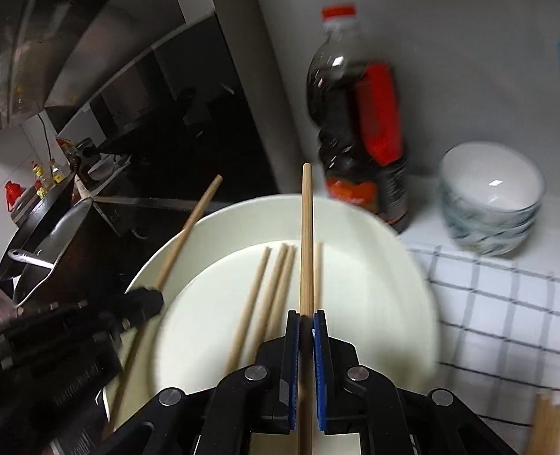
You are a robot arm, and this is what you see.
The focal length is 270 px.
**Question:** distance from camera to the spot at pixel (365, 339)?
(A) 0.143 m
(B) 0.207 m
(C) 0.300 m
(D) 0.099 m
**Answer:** B

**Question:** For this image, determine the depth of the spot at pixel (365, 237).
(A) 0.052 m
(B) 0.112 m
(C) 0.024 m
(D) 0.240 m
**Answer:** D

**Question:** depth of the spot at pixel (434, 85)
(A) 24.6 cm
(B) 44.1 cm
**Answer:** A

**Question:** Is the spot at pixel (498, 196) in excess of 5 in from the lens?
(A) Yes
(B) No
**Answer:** A

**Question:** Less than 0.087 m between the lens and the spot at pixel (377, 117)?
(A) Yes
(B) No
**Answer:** B

